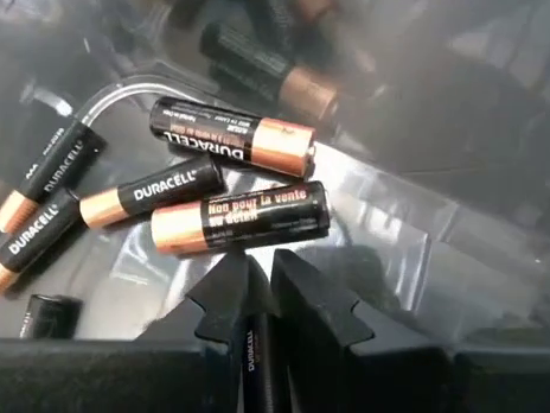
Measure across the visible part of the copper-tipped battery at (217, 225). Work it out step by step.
Real size: about 4.9 cm
Edges: (153, 236), (327, 207)
Size in pixels = sqrt((327 - 153)^2 + (236 - 207)^2) = 176 px
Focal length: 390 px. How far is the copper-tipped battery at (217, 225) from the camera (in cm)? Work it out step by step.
Depth = focal length * real size / size in pixels = 390 * 4.9 / 176 = 10.9 cm
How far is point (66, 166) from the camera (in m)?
0.128
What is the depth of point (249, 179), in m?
0.118
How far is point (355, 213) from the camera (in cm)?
10.7
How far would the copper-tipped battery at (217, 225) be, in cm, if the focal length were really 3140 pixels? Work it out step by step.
Depth = focal length * real size / size in pixels = 3140 * 4.9 / 176 = 87.4 cm
